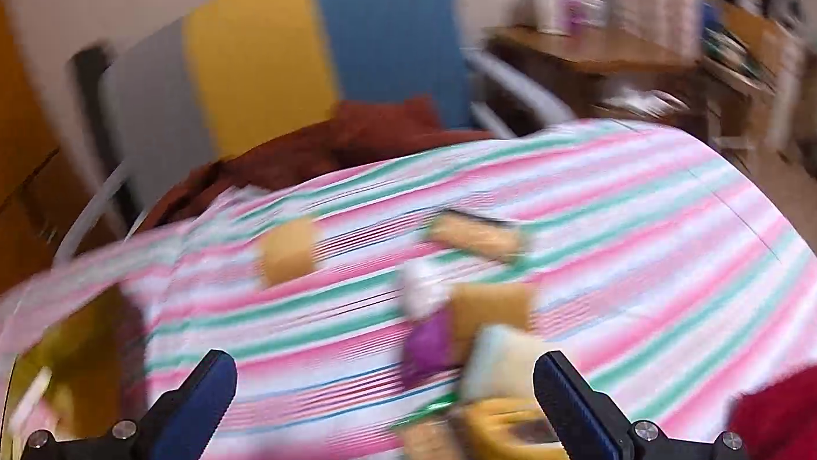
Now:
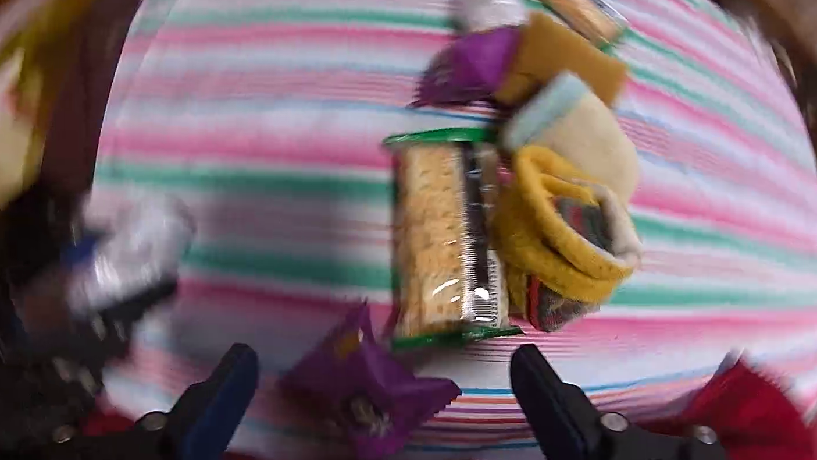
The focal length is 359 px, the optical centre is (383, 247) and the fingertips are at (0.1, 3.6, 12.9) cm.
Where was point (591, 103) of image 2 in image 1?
[510, 339]
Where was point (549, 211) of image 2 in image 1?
[508, 437]
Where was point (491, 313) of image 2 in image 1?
out of view
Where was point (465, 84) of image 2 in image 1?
[427, 367]
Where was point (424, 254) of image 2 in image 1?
out of view
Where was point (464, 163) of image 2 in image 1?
[447, 425]
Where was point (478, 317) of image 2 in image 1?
out of view
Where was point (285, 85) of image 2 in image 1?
[299, 406]
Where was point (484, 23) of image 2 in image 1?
[421, 308]
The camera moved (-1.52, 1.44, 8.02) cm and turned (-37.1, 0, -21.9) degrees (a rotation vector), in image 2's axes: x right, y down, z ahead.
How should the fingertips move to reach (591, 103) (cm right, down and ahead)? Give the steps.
Match in image 1: (510, 339)
Lens distortion: too large to triangulate
Depth ≈ 14.3 cm
Right of the camera ≈ 10.1 cm
Down from the camera ≈ -7.0 cm
From the fingertips = (right, down, depth) - fingertips = (10.1, -7.0, 14.3) - (0.1, 3.6, 12.9) = (10.0, -10.6, 1.4) cm
Would the fingertips close on that exact spot? no
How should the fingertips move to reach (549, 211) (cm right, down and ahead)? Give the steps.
Match in image 1: (508, 437)
Lens distortion: too large to triangulate
Depth ≈ 12.3 cm
Right of the camera ≈ 6.2 cm
Down from the camera ≈ -1.3 cm
From the fingertips = (right, down, depth) - fingertips = (6.2, -1.3, 12.3) - (0.1, 3.6, 12.9) = (6.1, -4.9, -0.6) cm
Would the fingertips close on that exact spot? no
